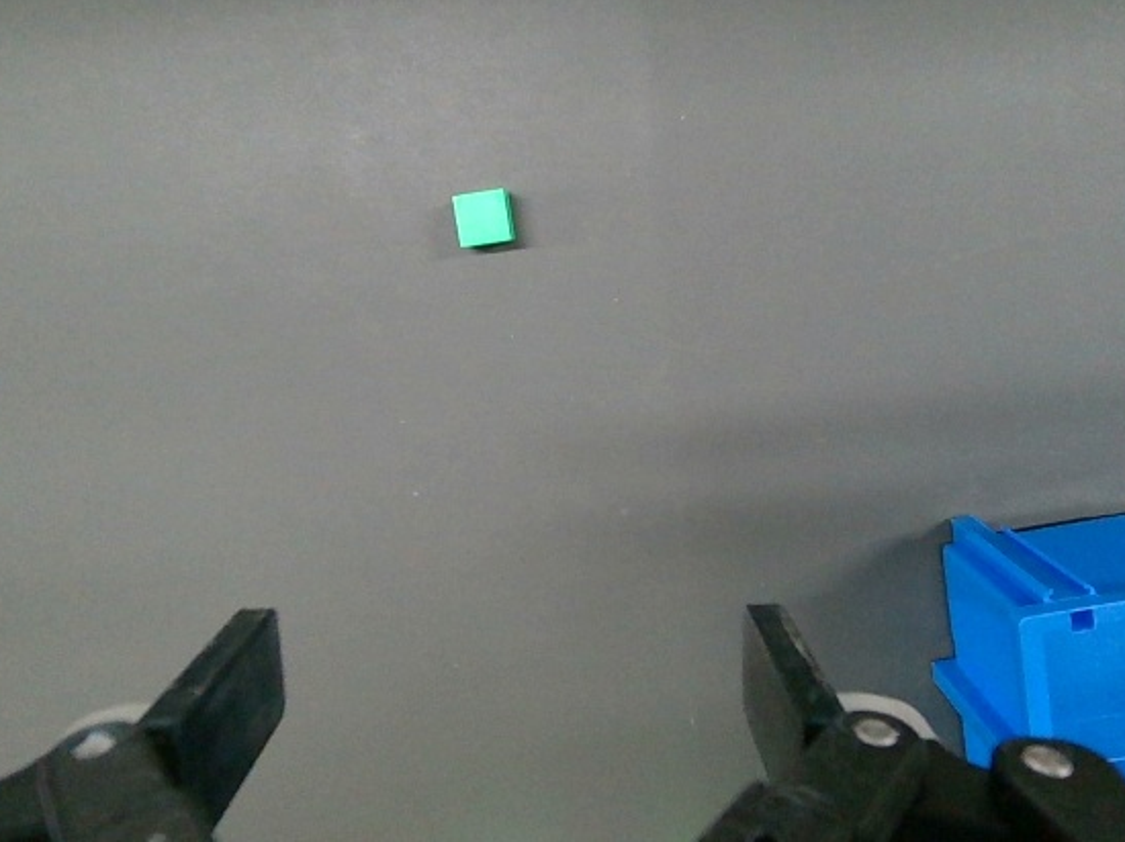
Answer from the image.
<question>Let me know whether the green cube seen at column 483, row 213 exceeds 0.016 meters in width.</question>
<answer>Yep</answer>
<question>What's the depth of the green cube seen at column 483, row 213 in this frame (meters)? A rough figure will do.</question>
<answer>~0.55 meters</answer>
